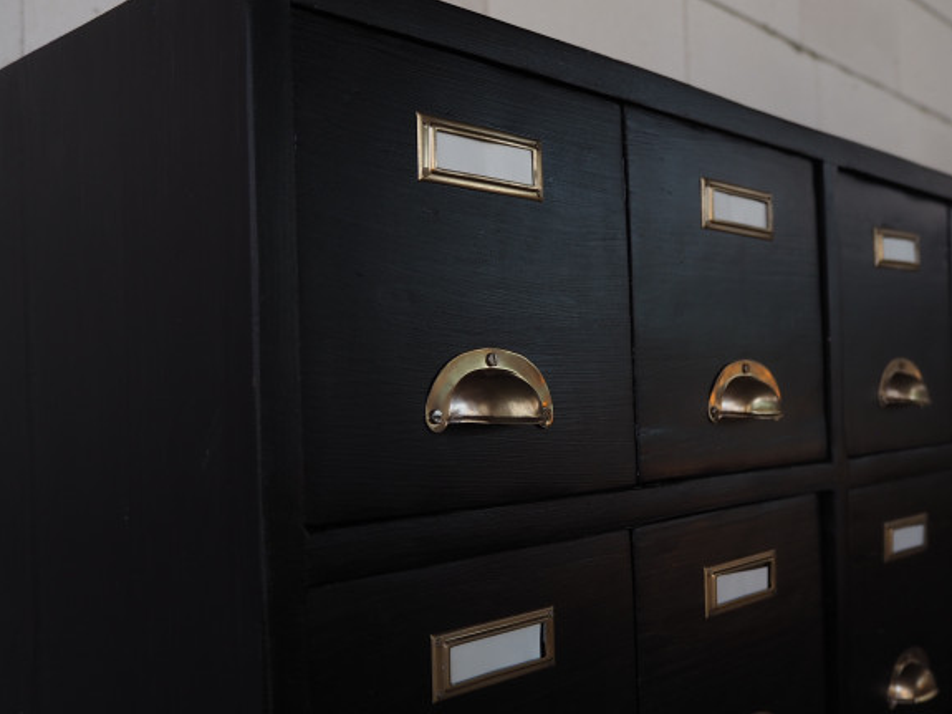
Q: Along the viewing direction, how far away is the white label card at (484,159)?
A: Roughly 849 mm.
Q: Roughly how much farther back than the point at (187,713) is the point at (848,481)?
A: Roughly 377 mm.
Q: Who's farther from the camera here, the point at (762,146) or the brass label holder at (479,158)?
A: The point at (762,146).
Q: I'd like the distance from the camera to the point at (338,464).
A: Roughly 772 mm.
